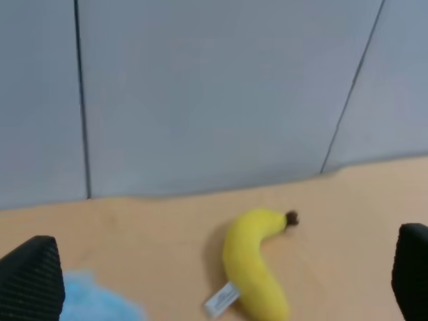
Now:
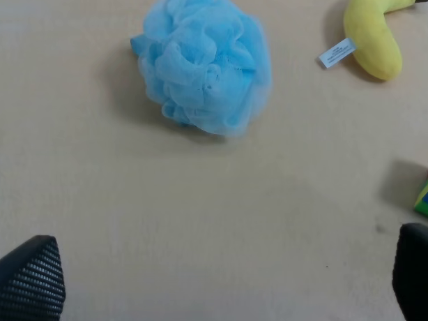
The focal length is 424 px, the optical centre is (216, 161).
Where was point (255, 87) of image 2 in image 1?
out of view
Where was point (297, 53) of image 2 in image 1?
[182, 301]
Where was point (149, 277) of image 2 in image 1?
out of view
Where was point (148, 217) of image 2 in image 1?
out of view
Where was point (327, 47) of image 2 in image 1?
[211, 290]
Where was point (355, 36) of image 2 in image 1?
[237, 280]
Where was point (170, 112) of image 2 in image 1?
out of view
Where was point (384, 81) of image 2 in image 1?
out of view
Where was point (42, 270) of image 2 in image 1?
on the gripper
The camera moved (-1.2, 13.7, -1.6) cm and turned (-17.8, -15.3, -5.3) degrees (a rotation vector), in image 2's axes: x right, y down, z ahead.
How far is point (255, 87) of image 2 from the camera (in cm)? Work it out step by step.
In image 1: out of view, so can't triangulate
Depth by eye ~ 42.2 cm
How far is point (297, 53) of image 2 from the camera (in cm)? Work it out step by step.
In image 1: (182, 301)
Lens distortion: small
With the camera's turn undone = (182, 301) rotated by (17.8, 15.3, 5.3) degrees = (289, 166)
Shift in y = 166 - 53 = 113 px
Pixels from centre = 166 - 161 = 5 px
Depth = (focal length * move down - pixels from centre * move ahead) / shift = (424 * 13.7 - 5 * (-1.6)) / 113 = (5808.8 - (-8)) / 113 = 5816.8 / 113 = 51.5 cm
